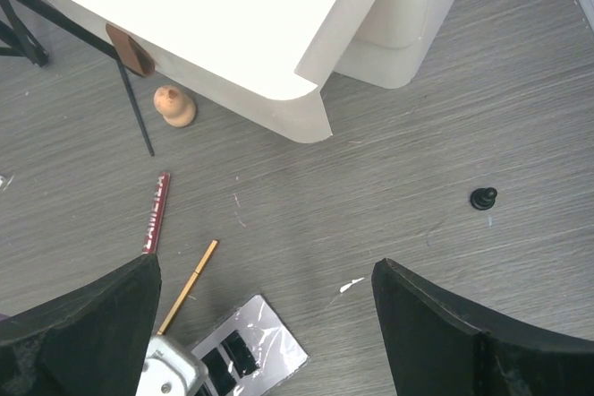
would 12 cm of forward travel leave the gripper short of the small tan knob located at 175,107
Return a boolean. true
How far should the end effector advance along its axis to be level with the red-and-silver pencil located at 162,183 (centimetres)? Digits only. 22.8
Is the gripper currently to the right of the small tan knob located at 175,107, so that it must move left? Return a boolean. true
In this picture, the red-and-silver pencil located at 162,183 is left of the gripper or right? left
